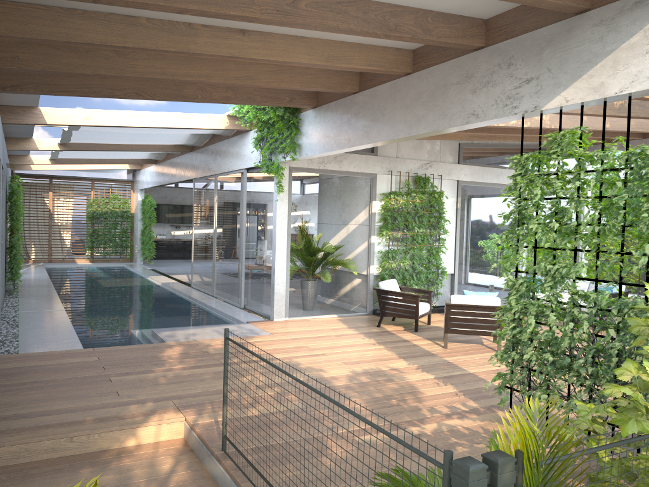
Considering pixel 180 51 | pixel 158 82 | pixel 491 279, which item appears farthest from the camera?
pixel 491 279

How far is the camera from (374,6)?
4715mm

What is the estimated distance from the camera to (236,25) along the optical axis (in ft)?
17.1

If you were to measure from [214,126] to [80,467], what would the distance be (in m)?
7.18

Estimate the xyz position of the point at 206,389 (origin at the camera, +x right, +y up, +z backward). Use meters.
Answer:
(-1.19, -1.47, -5.66)

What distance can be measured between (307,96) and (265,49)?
2818mm

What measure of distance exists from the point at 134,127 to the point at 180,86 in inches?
106

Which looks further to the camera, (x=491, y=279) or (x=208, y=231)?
(x=208, y=231)

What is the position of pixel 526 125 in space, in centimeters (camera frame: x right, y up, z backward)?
(331, 192, -917)

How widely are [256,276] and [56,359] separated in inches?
175

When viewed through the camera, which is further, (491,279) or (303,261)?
(491,279)

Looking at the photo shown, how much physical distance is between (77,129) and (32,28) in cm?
617

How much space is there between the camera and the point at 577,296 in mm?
4466

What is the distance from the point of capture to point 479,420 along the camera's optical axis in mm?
4992

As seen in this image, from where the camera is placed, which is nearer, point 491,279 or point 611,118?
point 611,118

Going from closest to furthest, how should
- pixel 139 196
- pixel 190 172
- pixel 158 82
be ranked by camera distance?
1. pixel 158 82
2. pixel 190 172
3. pixel 139 196

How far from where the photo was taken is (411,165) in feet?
35.6

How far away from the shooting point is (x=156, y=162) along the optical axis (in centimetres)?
1798

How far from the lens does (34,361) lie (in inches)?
257

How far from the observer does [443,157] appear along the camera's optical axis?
11271 mm

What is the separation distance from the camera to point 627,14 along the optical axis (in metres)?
4.05

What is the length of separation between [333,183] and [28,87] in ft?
16.8

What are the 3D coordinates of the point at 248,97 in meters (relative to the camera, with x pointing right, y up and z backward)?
(-1.06, 2.02, -7.81)
